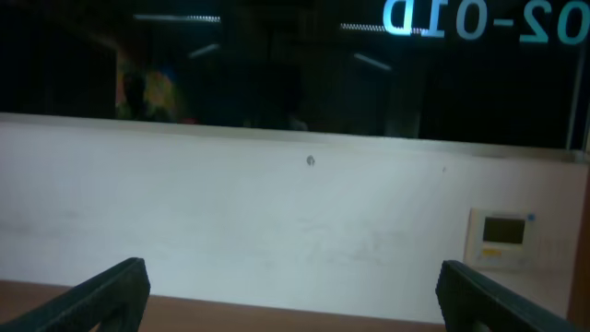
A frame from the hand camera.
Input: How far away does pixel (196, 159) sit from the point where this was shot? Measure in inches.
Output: It's roughly 25.7 inches from the lens.
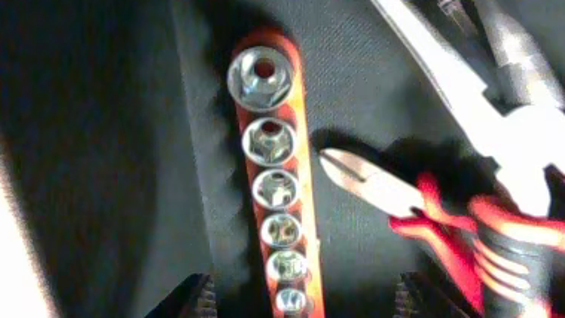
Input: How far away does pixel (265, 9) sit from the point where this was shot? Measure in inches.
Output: It's roughly 5.0 inches from the lens.
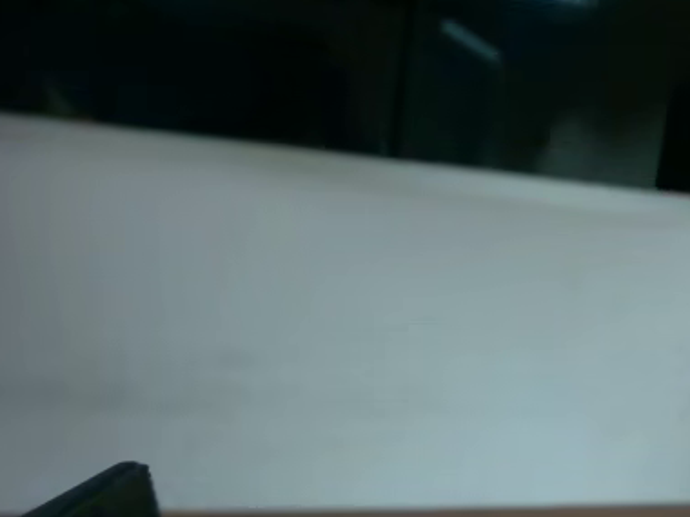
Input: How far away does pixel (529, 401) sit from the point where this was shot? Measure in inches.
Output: It's roughly 26.1 inches from the lens.
